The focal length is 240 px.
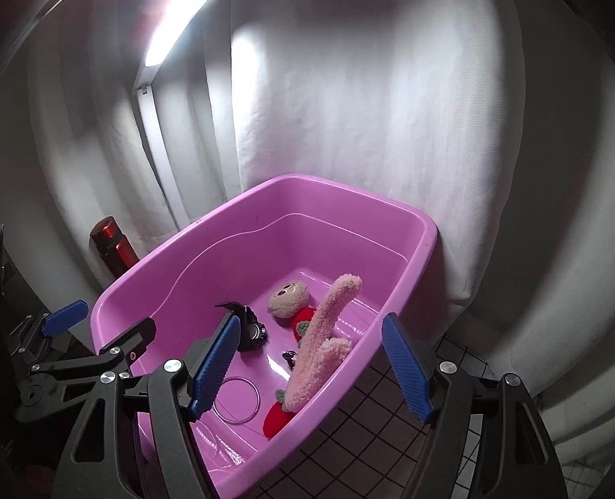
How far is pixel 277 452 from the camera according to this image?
0.10 metres

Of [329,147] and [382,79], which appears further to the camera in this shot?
[329,147]

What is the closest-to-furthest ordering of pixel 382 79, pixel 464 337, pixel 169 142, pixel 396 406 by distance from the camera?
pixel 382 79 < pixel 396 406 < pixel 464 337 < pixel 169 142

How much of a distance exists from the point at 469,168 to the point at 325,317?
9.26 inches

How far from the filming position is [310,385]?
17.0 cm

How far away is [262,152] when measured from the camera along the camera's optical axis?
0.33m

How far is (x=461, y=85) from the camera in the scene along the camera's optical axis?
0.12 m

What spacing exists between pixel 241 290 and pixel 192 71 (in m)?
0.44

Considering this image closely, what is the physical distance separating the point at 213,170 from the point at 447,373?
0.58m

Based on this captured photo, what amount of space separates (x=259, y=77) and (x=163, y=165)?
10.47 inches

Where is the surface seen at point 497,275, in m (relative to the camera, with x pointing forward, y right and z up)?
(0.234, 0.237, -0.029)

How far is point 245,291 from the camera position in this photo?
0.38m

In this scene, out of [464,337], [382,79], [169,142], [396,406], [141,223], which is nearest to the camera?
[382,79]

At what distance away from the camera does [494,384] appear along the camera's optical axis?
0.199ft

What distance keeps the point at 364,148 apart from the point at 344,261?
0.582ft

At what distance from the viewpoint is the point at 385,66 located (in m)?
0.22

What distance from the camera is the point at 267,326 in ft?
1.23

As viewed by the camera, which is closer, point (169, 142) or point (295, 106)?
point (295, 106)

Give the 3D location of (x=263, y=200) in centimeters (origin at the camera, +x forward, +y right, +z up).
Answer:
(35.2, -6.5, 7.3)

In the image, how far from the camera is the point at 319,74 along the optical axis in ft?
0.84

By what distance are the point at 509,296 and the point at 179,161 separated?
1.998ft

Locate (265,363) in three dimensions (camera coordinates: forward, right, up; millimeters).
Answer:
(325, -62, -167)

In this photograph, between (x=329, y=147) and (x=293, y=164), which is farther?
(x=293, y=164)
